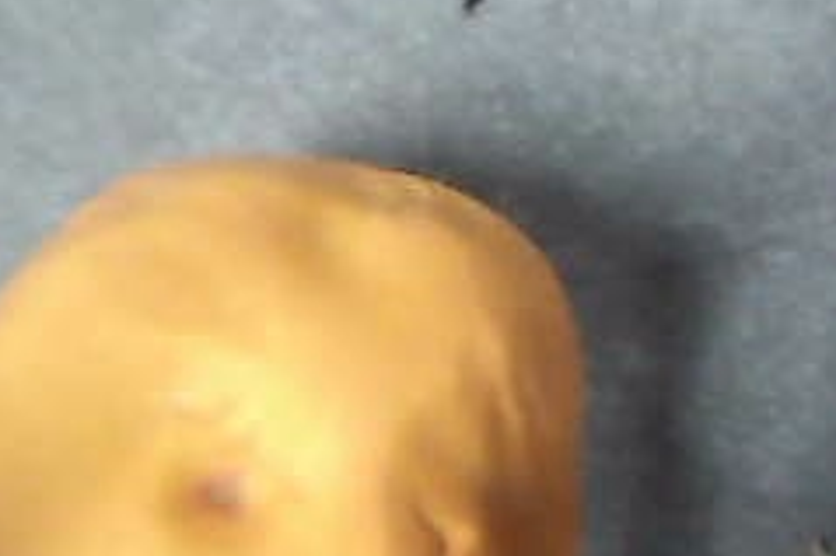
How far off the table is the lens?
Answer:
The camera is at 16.9cm.
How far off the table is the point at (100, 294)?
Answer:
It's 5.2cm up.
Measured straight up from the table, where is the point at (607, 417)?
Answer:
Its height is 0.0cm.
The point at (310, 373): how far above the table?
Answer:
Its height is 5.5cm.
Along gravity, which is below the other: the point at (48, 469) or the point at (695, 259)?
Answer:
It's the point at (695, 259).
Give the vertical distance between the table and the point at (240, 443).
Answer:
It's 5.7cm up.
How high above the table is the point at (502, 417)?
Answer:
Its height is 4.8cm.
